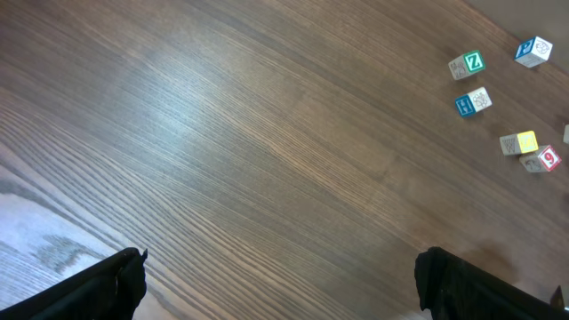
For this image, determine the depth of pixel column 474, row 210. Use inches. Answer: 17.1in
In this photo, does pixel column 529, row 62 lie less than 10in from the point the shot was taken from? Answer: no
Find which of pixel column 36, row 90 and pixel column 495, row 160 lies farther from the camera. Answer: pixel column 495, row 160
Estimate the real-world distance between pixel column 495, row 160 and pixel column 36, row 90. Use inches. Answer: 26.2in
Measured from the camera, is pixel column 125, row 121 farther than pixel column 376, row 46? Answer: no
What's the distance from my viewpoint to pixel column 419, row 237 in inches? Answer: 16.5in
